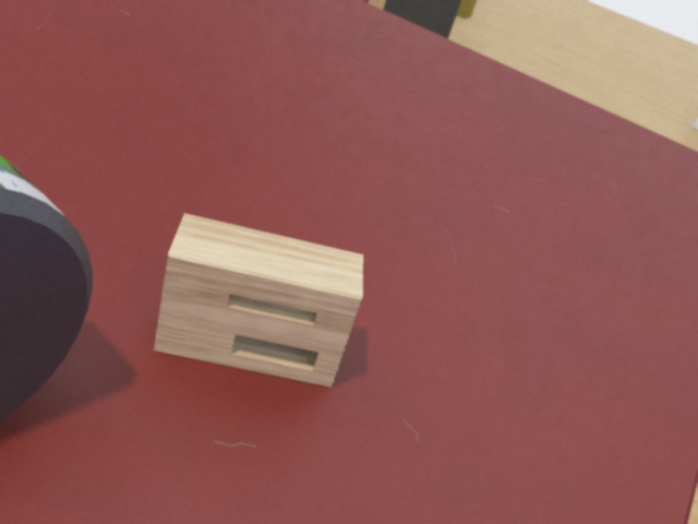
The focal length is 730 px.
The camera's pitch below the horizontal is 34°.
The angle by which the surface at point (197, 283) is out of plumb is 0°.
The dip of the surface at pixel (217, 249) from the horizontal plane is 0°.
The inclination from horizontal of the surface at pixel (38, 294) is 90°.
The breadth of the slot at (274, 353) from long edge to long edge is 1 centimetre.
